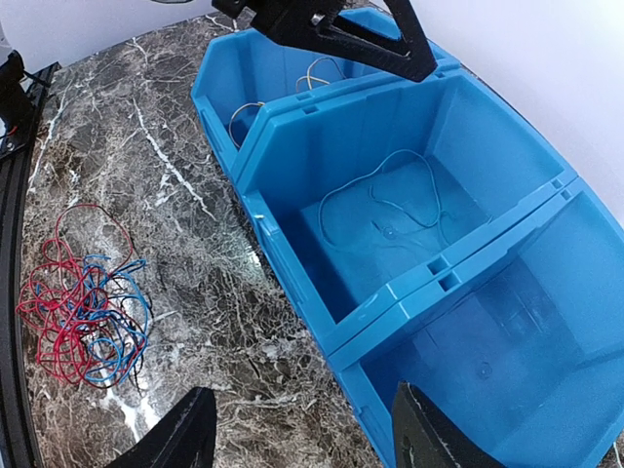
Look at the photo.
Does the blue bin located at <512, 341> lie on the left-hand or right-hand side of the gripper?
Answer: right
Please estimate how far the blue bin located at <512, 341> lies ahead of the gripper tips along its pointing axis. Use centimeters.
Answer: 12.1
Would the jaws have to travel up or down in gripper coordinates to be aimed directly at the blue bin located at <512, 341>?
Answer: down
